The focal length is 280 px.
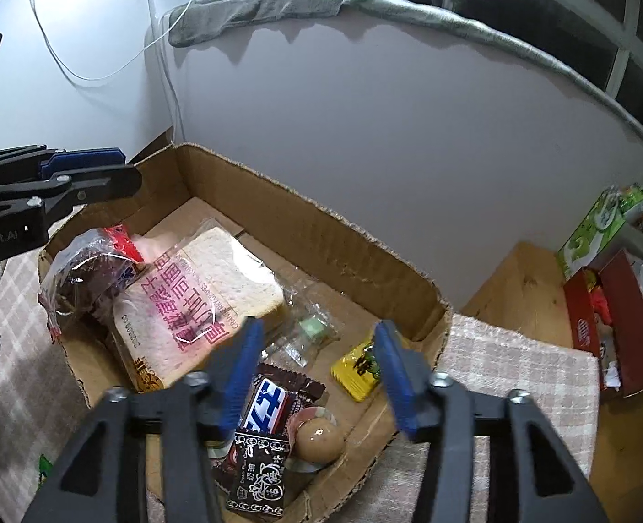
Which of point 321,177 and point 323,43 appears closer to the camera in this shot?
point 323,43

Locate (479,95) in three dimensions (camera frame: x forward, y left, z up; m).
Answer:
(0.383, -0.287, 0.294)

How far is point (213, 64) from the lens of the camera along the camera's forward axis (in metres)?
0.474

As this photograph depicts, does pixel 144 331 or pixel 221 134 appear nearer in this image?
pixel 144 331

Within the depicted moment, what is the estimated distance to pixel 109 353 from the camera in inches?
6.14

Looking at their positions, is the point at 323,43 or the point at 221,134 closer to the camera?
the point at 323,43

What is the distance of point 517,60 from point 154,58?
0.766 m

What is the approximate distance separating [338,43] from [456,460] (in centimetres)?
55.4

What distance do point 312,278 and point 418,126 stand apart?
1.404 ft

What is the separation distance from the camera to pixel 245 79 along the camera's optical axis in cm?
49.2

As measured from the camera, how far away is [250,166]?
2.212 ft

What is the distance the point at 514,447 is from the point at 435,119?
1.769 ft

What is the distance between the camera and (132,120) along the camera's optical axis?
0.491m

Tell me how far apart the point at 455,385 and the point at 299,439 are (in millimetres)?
87

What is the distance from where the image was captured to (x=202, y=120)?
59.8cm

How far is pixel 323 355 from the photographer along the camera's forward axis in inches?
6.88

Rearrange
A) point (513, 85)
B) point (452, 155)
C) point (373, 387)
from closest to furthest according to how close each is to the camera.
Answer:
point (373, 387) → point (513, 85) → point (452, 155)

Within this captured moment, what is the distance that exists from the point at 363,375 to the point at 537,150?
1.837ft

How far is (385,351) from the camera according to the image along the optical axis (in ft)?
0.320

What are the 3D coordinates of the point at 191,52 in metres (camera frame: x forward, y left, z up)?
(0.454, 0.289, 0.466)

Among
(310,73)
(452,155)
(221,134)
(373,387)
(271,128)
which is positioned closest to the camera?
(373,387)

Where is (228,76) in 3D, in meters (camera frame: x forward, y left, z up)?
(0.492, 0.201, 0.400)

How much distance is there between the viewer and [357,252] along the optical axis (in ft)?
0.553
